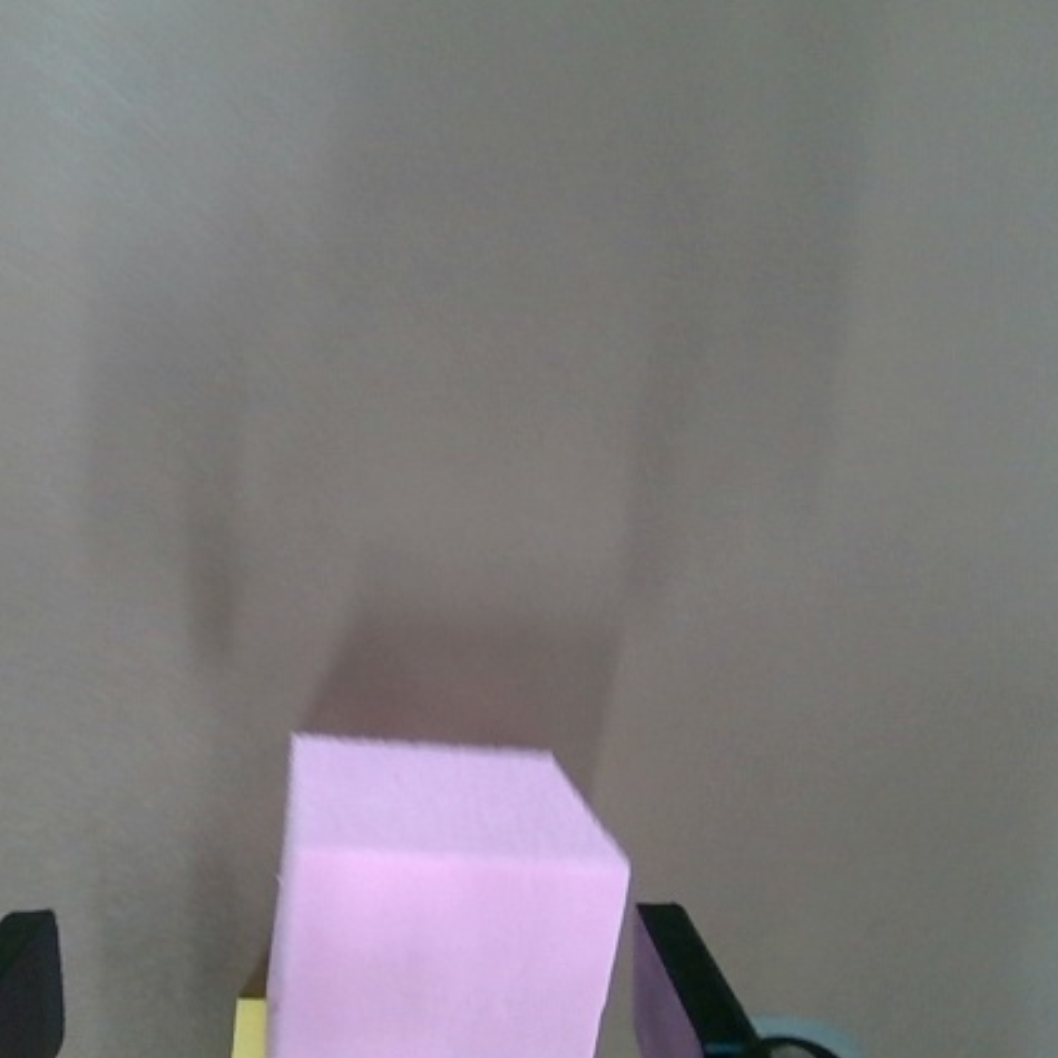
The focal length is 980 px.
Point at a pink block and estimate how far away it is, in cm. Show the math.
Pixel: (451, 898)
Edge pixels: (274, 951), (610, 974)
Size in the image = sqrt((610 - 274)**2 + (974 - 951)**2) = 337 px
Actual size ~ 5.8 cm
Distance = focal length * actual size / size in the image = 980 * 5.8 / 337 = 16.9 cm
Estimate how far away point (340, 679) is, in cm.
22.0
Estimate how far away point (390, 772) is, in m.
0.201
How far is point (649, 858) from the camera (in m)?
0.237
